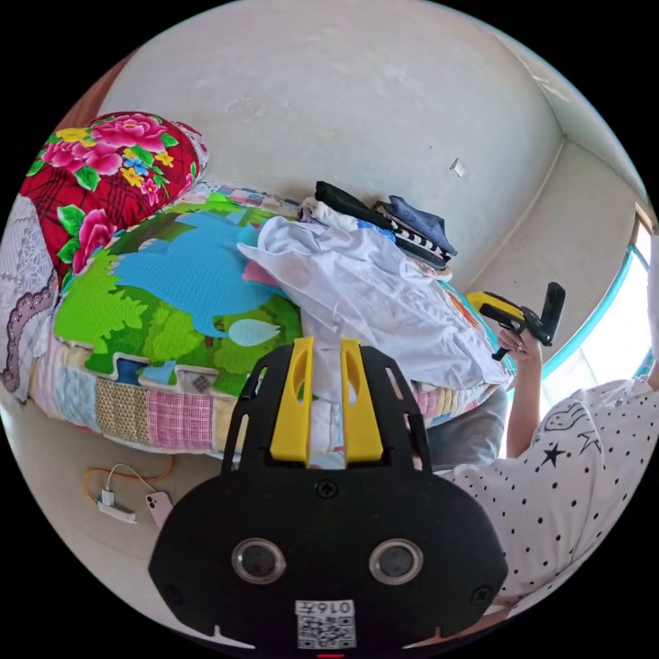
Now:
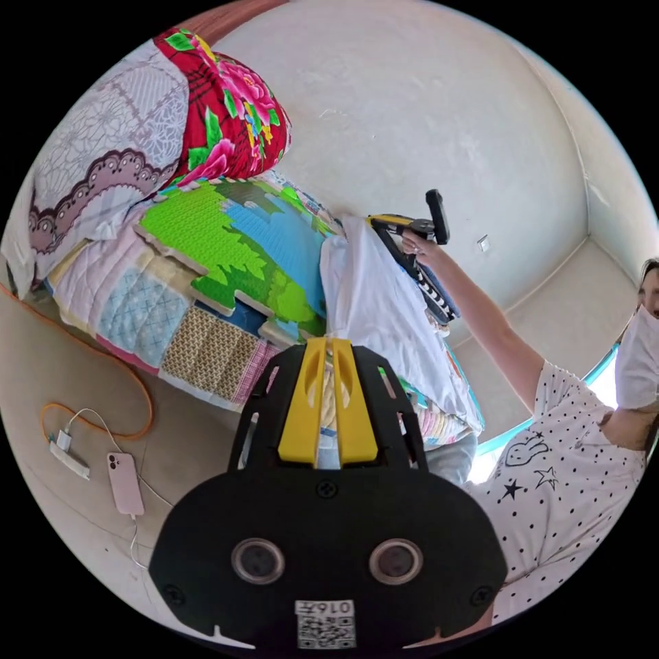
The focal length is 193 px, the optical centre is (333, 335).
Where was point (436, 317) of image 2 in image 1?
[430, 263]
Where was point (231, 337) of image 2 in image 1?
[127, 395]
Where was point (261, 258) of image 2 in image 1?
[142, 303]
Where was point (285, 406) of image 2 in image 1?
on the gripper
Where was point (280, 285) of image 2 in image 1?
[159, 323]
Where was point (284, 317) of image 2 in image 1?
[161, 360]
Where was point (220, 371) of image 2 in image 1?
[132, 426]
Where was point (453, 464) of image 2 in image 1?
[481, 431]
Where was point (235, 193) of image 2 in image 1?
[132, 240]
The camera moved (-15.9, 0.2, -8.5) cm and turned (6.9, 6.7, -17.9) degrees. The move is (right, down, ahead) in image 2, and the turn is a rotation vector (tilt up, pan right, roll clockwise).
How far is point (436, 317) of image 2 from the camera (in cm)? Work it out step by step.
In image 1: (430, 263)
Lens distortion: too large to triangulate
Estimated depth ≈ 113.3 cm
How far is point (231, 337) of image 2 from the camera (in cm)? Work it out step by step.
In image 1: (127, 395)
Lens distortion: too large to triangulate
Estimated depth ≈ 19.0 cm
